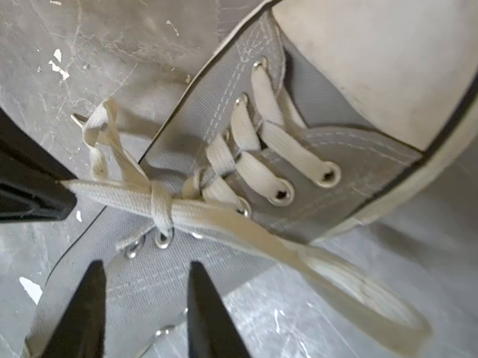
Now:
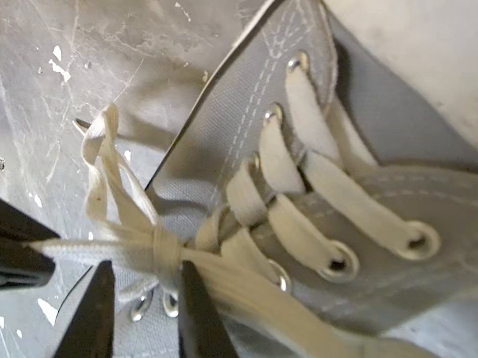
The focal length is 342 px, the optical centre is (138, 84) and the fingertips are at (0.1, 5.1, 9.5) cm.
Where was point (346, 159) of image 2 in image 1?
[288, 125]
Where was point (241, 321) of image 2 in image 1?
[219, 241]
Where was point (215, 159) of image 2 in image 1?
[196, 137]
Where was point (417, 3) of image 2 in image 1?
[332, 28]
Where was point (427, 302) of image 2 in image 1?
[334, 218]
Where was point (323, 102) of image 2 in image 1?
[276, 88]
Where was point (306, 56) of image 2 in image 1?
[266, 59]
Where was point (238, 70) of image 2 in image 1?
[217, 71]
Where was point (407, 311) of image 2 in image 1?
[323, 226]
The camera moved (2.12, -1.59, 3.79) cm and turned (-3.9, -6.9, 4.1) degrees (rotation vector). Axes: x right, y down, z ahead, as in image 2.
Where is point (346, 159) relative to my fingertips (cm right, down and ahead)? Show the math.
Same point in image 1: (288, 125)
Lens distortion: small
With the camera's turn undone = (288, 125) rotated by (3.9, 6.9, -4.1) degrees = (341, 90)
Shift in y = 90 - 159 = -69 px
Pixels from centre = 90 - 84 = 6 px
Depth = (focal length * move down - pixels from centre * move ahead) / shift = (342 * (-1.59) - 6 * 3.79) / (-69) = (-543.78 - 22.74) / (-69) = -566.52 / (-69) = 8.2 cm
Right of the camera = (x - centre x) * depth / focal length = (346 - 138) * 8.2 / 342 = 5.0 cm
Down from the camera = (y - centre y) * depth / focal length = (159 - 84) * 8.2 / 342 = 1.8 cm
Offset = (right, down, depth) - fingertips = (5.0, 1.8, 8.2) - (0.1, 5.1, 9.5) = (4.9, -3.3, -1.3) cm
Between the fingers? no
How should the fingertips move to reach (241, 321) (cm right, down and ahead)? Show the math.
Same point in image 1: (219, 241)
Lens distortion: small
With the camera's turn undone = (219, 241) rotated by (3.9, 6.9, -4.1) degrees = (271, 211)
Shift in y = 211 - 321 = -110 px
Pixels from centre = 211 - 84 = 127 px
Depth = (focal length * move down - pixels from centre * move ahead) / shift = (342 * (-1.59) - 127 * 3.79) / (-110) = (-543.78 - 481.33) / (-110) = -1025.11 / (-110) = 9.3 cm
Right of the camera ~ 2.8 cm
Down from the camera ~ 6.0 cm
Offset = (right, down, depth) - fingertips = (2.8, 6.0, 9.3) - (0.1, 5.1, 9.5) = (2.7, 0.9, -0.2) cm
Between the fingers? maybe
